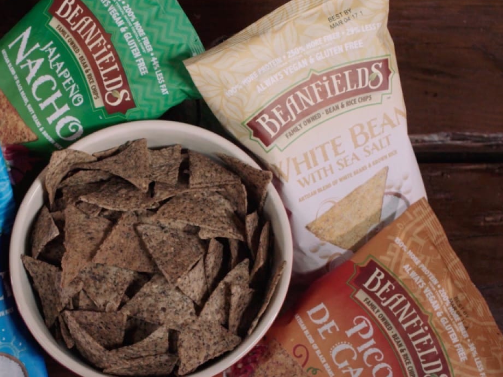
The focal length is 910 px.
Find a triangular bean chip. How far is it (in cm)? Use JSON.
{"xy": [203, 214], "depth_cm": 63.7}
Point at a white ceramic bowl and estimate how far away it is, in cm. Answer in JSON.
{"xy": [153, 139], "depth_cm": 66.9}
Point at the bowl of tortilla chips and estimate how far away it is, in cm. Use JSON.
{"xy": [150, 254], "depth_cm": 63.6}
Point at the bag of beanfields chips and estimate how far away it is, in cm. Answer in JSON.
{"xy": [346, 371], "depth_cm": 68.9}
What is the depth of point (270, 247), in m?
0.660
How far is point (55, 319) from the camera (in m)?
0.655
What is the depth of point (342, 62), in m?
0.676
